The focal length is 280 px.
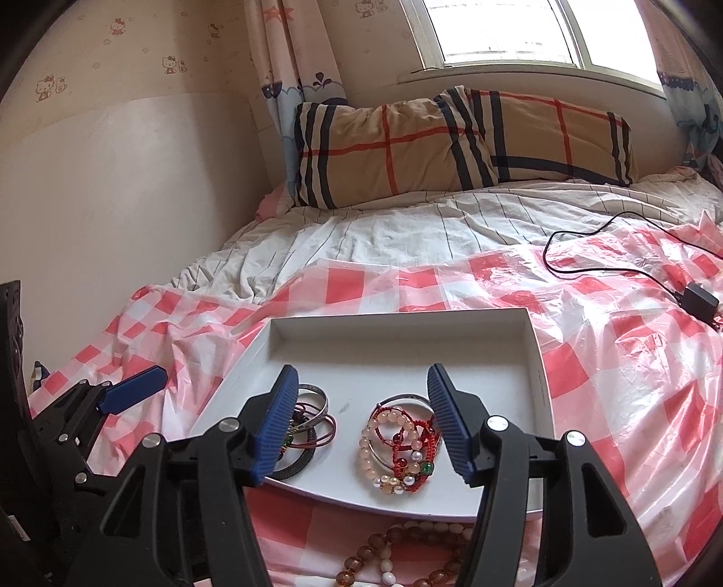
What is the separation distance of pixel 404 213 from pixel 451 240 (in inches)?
8.07

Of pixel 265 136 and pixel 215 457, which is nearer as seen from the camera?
pixel 215 457

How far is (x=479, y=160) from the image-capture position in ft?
2.208

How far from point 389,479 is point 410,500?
0.022 metres

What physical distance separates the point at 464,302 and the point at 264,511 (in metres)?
0.299

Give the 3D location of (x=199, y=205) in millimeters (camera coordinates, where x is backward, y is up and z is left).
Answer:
(-800, 337, 568)

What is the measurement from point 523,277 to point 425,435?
0.273 meters

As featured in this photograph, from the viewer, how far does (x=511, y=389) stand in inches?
7.89

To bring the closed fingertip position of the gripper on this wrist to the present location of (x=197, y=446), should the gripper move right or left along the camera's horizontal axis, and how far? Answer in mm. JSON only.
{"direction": "left", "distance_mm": 54}

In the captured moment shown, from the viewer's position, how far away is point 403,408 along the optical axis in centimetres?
21.8

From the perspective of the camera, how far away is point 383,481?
163 millimetres

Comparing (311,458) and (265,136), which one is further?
(265,136)

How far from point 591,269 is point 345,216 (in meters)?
0.658

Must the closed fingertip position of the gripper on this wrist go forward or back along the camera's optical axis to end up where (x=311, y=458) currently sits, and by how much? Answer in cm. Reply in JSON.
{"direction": "forward", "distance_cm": 6.8}

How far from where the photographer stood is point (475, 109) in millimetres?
660

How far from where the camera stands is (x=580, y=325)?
0.210 m

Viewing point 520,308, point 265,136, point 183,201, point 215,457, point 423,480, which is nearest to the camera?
point 215,457

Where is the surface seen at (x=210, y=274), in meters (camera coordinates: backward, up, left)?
(-0.625, 0.071, 0.385)

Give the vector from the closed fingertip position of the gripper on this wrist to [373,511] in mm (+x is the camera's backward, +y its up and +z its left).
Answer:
(-4, -90, -5)

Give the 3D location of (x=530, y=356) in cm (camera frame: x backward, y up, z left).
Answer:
(-20.7, -4.6, -14.5)

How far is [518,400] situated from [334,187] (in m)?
0.796

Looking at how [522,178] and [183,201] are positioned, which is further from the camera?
[183,201]

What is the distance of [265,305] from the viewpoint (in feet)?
1.294

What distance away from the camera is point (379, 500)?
0.519 feet

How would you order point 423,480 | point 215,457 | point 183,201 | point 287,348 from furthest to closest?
point 183,201 > point 287,348 > point 423,480 > point 215,457

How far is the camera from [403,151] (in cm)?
71.5

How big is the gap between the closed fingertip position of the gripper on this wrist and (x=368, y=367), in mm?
143
